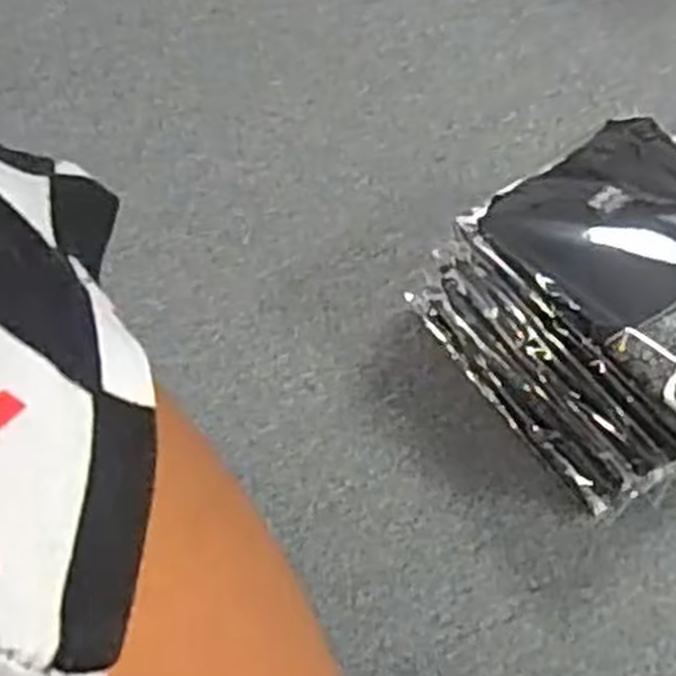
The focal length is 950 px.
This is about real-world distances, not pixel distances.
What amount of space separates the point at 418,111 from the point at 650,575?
22.99 inches

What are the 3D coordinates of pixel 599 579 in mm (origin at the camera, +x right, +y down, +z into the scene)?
(242, 223, 886)

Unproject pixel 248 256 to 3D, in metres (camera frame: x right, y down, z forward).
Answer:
(-0.096, -0.088, 1.021)

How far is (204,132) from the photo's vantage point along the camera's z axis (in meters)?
1.095

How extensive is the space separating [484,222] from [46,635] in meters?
0.735

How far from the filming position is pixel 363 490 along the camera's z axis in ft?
2.980

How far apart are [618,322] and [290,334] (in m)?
0.344

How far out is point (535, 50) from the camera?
1.204 metres

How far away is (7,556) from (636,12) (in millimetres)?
1288

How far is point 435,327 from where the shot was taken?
97.8cm

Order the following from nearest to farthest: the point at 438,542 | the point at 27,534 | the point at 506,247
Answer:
the point at 27,534 < the point at 506,247 < the point at 438,542

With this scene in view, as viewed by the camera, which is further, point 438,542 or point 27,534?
point 438,542

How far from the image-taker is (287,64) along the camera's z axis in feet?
3.809

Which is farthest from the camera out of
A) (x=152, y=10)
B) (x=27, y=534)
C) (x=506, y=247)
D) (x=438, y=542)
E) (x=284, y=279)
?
(x=152, y=10)

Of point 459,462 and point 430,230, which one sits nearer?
point 459,462

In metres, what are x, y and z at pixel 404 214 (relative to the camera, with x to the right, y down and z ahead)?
(0.074, -0.139, 1.063)

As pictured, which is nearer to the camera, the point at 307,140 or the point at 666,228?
the point at 666,228

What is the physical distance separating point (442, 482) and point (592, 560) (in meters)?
0.157

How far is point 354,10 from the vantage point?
47.65 inches

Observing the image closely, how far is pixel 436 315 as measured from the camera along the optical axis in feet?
3.126

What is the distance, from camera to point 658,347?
2.473 feet

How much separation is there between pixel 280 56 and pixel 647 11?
19.20 inches

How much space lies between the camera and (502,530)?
0.903 meters
